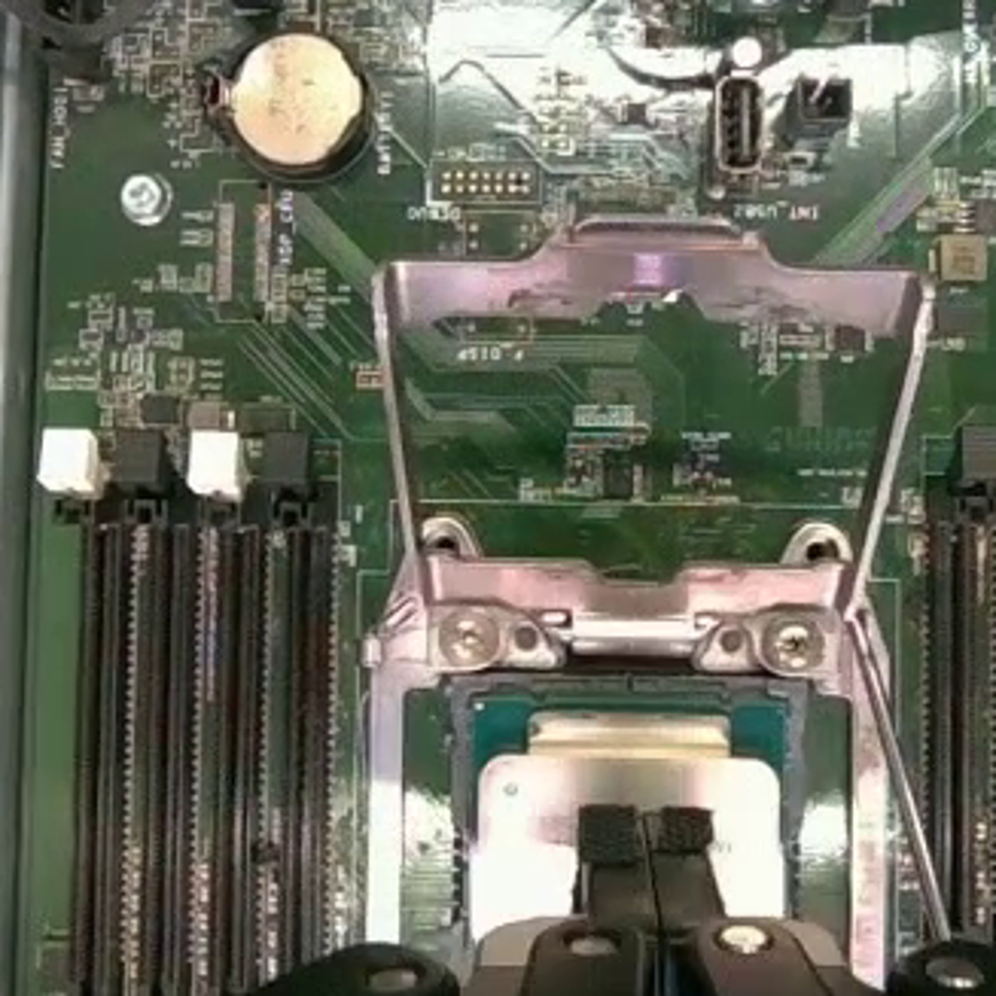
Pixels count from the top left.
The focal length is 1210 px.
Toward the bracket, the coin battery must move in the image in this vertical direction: down.
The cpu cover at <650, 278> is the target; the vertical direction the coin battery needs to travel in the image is down.
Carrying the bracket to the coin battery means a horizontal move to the left in the frame.
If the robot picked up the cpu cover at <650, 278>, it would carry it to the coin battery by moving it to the left in the frame.
